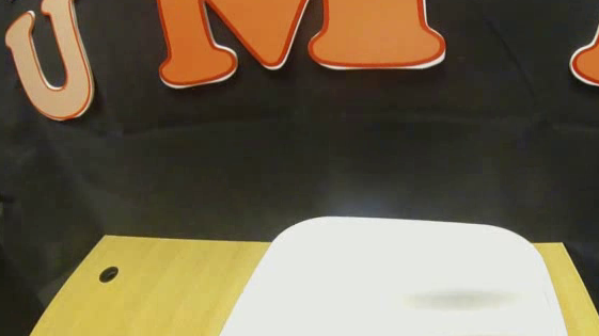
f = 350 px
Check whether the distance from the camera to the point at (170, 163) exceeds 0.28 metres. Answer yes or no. Yes.
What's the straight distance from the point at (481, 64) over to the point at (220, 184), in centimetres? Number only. 40.6
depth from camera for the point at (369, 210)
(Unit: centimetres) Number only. 49.5
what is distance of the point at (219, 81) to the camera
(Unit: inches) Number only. 15.4
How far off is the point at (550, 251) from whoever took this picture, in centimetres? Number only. 46.9
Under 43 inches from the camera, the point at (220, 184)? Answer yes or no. Yes.
